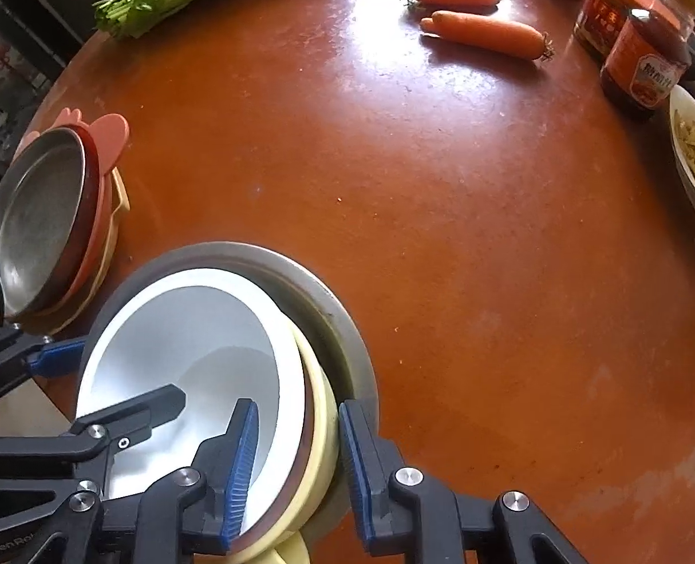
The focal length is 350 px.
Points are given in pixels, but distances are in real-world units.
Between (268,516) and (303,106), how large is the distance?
23.3 cm

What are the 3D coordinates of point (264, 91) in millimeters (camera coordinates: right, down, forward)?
(-56, -141, 227)

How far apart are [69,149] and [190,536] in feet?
0.85

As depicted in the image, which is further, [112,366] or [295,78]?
[295,78]

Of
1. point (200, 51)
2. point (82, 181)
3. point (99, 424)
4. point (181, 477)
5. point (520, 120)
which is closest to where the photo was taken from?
point (181, 477)

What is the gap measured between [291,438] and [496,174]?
0.19m

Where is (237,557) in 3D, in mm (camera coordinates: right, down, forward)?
(-30, 82, 78)

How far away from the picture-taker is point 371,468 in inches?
3.12

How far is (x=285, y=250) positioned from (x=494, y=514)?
16.1 cm

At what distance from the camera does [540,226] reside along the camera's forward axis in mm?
187

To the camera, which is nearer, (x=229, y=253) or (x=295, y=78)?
(x=229, y=253)

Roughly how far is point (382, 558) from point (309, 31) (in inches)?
14.83

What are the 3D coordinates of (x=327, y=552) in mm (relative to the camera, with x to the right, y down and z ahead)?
(-6, 142, 147)

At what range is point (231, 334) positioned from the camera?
0.14 m

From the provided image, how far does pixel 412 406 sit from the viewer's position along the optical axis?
0.17 meters

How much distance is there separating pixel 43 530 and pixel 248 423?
6.8 cm

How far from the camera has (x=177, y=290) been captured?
13.0 centimetres

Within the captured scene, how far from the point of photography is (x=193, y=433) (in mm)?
144

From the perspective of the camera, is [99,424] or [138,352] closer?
[99,424]

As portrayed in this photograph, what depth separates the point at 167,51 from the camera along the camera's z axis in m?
0.26

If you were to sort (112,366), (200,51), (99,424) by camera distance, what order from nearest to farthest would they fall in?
(99,424), (112,366), (200,51)

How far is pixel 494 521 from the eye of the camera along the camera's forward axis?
0.06m

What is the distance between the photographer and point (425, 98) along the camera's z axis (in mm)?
216
